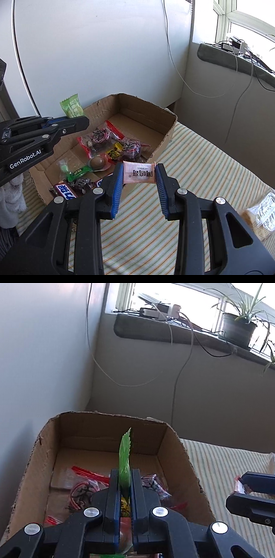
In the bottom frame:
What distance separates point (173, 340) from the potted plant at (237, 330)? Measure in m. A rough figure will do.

Somewhere around 0.27 m.

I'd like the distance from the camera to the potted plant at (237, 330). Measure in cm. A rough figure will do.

Looks like 59 cm.

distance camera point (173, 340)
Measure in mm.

580 mm.

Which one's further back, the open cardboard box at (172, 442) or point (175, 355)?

Looks like point (175, 355).

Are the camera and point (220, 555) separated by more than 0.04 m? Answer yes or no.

Yes

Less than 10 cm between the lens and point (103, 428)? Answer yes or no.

No

